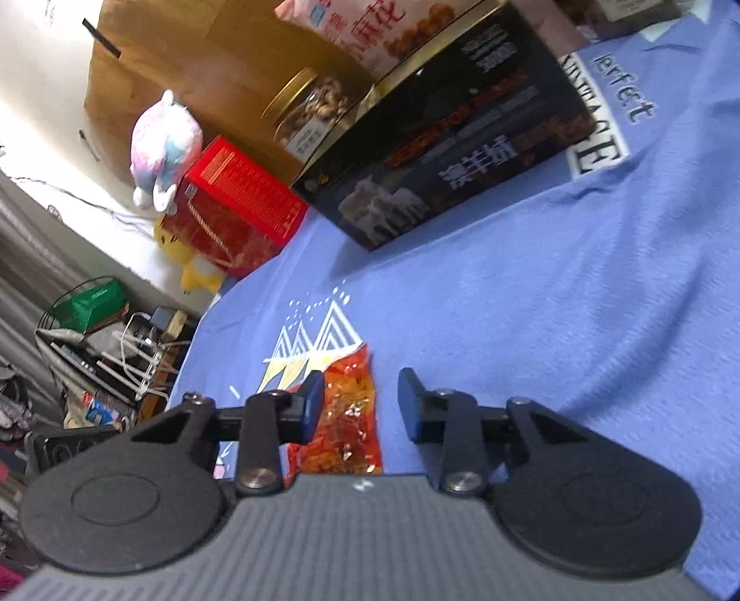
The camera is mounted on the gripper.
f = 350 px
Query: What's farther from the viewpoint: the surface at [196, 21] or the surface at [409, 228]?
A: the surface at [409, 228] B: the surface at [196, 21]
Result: B
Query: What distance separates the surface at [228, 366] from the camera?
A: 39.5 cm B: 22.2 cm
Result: A
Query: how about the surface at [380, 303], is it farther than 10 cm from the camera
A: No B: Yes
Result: B
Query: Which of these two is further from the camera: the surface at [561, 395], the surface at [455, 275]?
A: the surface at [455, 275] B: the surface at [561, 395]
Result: A
